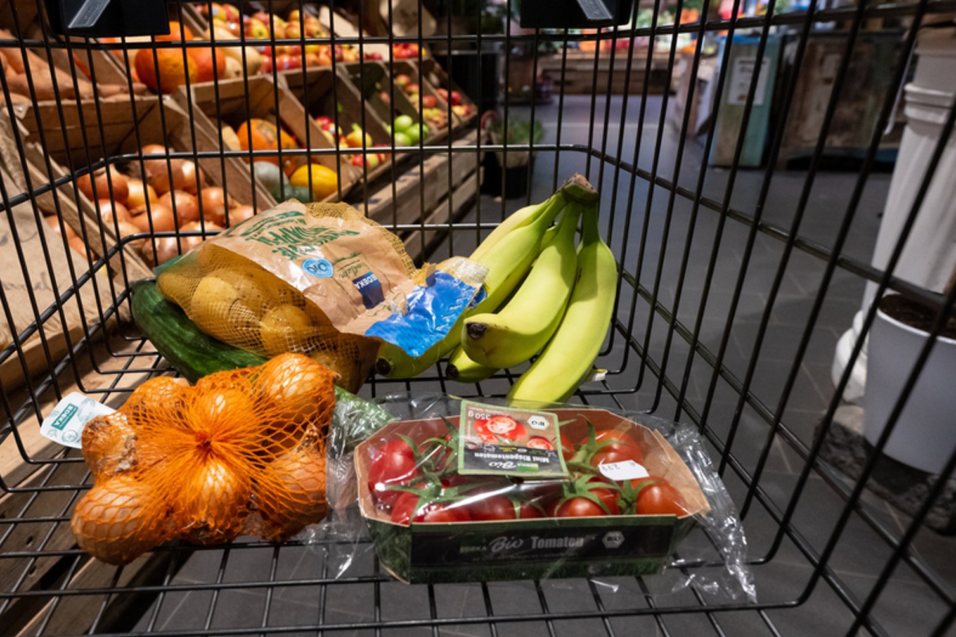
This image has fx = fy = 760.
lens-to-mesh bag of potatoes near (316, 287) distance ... 23 inches
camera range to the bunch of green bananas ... 24 inches
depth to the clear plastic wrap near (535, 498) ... 18 inches
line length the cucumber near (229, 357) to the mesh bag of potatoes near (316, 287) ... 4 inches
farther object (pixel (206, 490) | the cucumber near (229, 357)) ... the cucumber near (229, 357)
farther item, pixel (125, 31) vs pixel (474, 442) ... pixel (125, 31)
